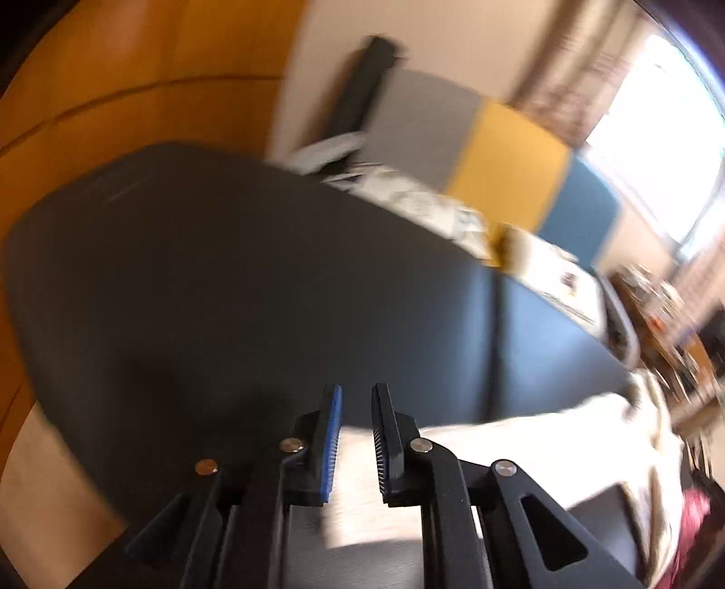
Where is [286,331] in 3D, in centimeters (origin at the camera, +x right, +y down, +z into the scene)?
(-6.9, 1.7, 25.0)

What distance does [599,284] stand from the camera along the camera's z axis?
0.89 meters

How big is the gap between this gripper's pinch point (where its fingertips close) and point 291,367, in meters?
0.12

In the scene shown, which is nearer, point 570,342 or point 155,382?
point 155,382

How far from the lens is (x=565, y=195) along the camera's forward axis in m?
0.86

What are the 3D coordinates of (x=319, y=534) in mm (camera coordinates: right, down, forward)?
(-28, 152, 144)

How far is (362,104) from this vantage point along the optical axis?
3.115 ft

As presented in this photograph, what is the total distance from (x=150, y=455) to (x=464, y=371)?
1.006 feet

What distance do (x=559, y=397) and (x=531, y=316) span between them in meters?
0.15

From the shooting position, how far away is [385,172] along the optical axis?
0.84 m

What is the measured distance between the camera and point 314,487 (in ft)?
0.23

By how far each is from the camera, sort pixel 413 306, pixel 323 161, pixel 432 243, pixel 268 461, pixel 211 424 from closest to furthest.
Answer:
1. pixel 268 461
2. pixel 211 424
3. pixel 413 306
4. pixel 432 243
5. pixel 323 161

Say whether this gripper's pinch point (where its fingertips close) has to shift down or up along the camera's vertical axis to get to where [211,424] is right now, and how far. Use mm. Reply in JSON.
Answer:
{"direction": "down", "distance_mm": 49}

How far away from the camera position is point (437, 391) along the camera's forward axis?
0.26 meters

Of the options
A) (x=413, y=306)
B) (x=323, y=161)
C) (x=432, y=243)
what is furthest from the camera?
(x=323, y=161)

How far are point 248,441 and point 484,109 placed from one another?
4.090ft

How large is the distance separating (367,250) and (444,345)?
16.5 centimetres

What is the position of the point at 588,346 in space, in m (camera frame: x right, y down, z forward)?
(0.462, 0.069, 0.419)

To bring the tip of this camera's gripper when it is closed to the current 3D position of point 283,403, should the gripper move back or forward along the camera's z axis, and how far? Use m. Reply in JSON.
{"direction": "forward", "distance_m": 0.075}

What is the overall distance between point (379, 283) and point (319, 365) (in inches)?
5.51

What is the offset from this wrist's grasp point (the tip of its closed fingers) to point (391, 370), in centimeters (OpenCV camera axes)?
(2.9, 2.0, 12.8)

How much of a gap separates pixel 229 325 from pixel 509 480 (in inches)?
9.46

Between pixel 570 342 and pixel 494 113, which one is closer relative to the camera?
pixel 570 342

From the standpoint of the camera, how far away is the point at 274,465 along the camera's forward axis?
0.244 ft

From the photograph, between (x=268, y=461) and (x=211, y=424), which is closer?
(x=268, y=461)

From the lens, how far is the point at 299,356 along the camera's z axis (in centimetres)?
23.8

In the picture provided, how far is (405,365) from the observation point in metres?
0.27
